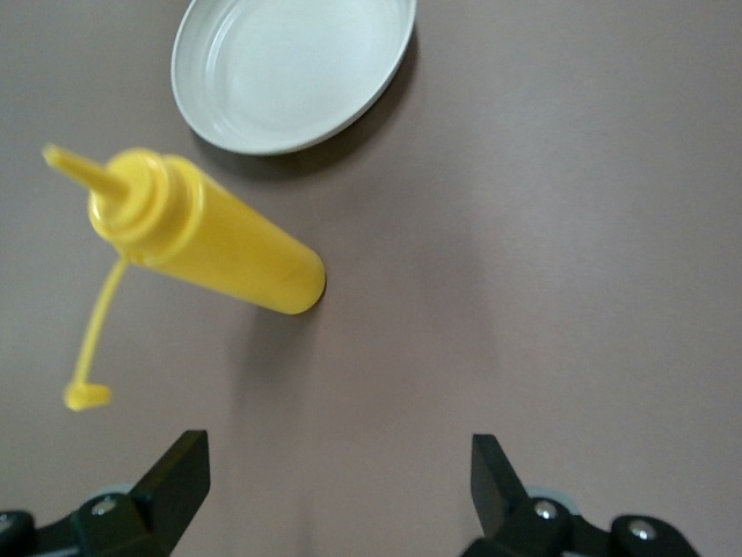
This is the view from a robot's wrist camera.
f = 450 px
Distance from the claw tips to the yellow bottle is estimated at 0.106 m.
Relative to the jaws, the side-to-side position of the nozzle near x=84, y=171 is 0.090 m to the left.
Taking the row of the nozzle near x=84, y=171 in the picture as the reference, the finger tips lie below it.
